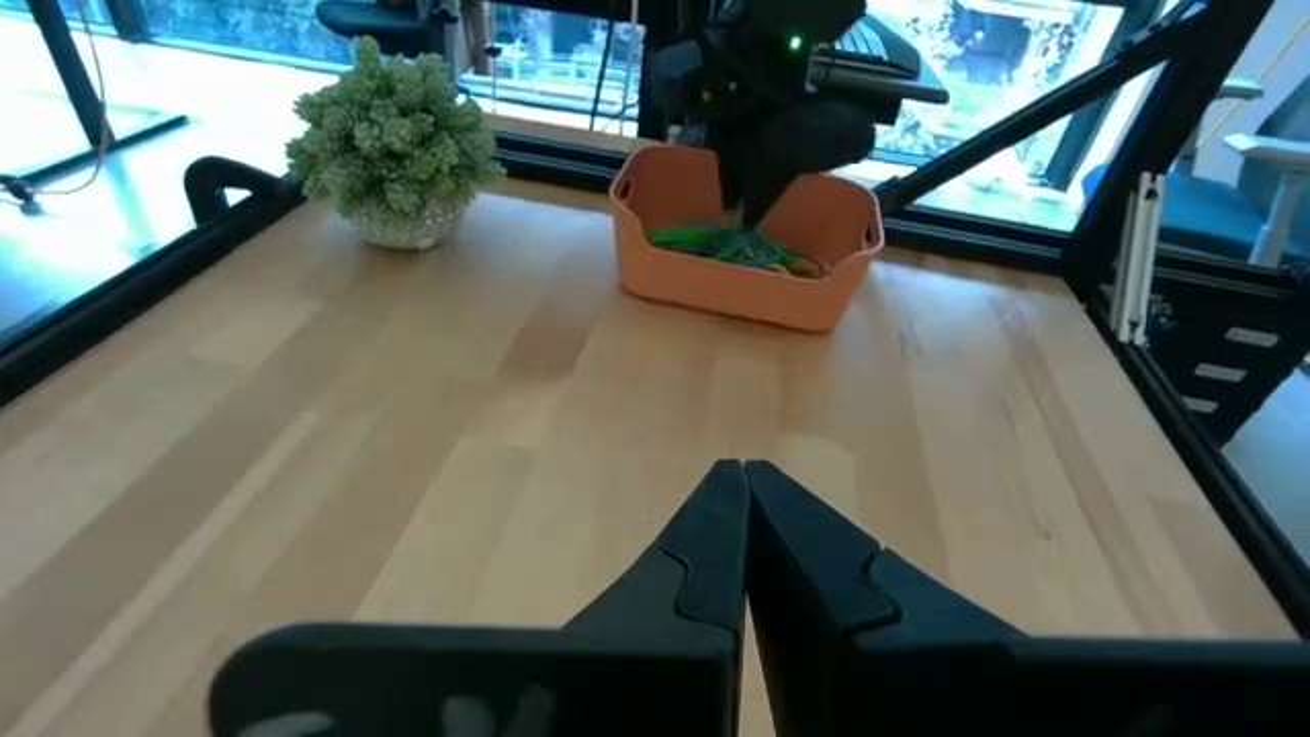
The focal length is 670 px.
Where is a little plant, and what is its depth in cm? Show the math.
Position in the image: (394, 150)
Edge pixels: (314, 198), (455, 88)
Apparent size = sqrt((455 - 314)^2 + (198 - 88)^2) = 179 px
Real size ≈ 12.9 cm
Depth = focal length * real size / apparent size = 670 * 12.9 / 179 = 48.3 cm
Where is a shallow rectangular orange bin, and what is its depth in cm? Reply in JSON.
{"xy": [821, 222], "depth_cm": 57.6}
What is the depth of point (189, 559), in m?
0.303
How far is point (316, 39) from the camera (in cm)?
325.4
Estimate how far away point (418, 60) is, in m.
0.482
